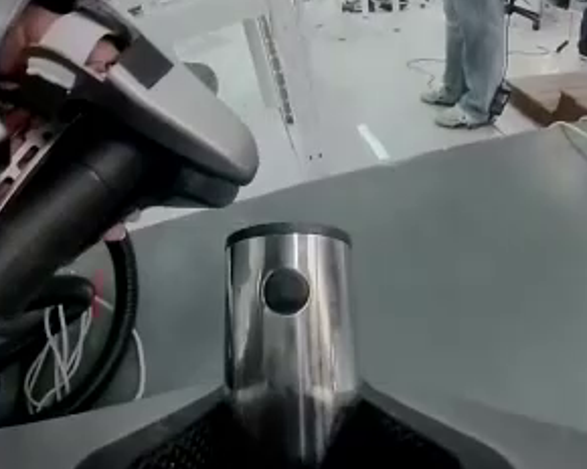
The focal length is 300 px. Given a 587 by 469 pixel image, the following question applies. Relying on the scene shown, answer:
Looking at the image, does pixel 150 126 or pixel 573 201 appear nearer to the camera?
pixel 150 126

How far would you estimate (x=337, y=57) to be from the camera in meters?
2.031

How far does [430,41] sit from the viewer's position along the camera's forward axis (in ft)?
6.646

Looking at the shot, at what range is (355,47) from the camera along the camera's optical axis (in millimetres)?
2135

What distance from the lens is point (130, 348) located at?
45.7 centimetres

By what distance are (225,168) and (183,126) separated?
26mm

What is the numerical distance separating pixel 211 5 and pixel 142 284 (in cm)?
50.0

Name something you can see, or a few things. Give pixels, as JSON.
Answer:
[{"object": "wand", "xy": [282, 352]}]

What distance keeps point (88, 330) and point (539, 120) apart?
5.755 feet

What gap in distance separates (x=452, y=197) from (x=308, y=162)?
30.1 centimetres

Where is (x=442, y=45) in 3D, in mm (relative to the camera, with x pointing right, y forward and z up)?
(1110, 1930, 1413)

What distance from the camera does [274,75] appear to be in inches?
42.87

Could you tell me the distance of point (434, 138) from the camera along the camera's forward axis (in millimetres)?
1200

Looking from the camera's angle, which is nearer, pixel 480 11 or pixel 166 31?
pixel 166 31

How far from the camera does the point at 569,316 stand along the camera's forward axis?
0.347 meters

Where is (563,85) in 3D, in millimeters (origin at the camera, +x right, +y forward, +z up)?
(1344, 1132, 738)

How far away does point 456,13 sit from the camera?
918mm

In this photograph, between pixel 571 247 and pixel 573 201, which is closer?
pixel 571 247
